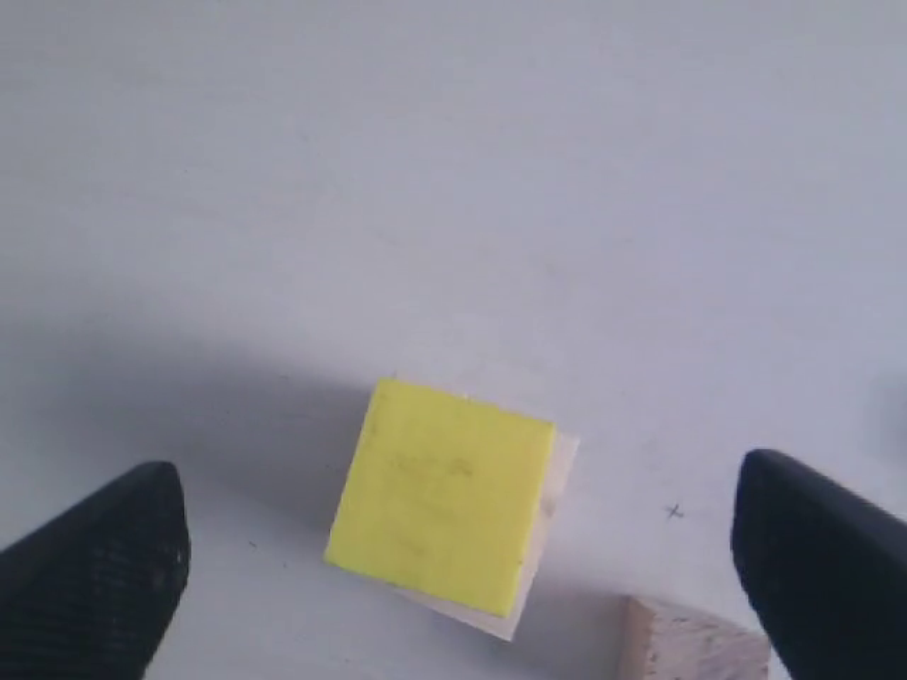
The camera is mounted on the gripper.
**Forward distance along the gripper's pointing direction, fingertips to the bright yellow cube at (435, 516) in centimeters? A rough figure will do.**
8 centimeters

**How much space is there between your fingertips and the small wood cube at (672, 641) in centimeters? A rough figure will do.**
22 centimeters

**Gripper vs the bright yellow cube at (435, 516) in the camera picture: move up or move down to point straight at it?**
down

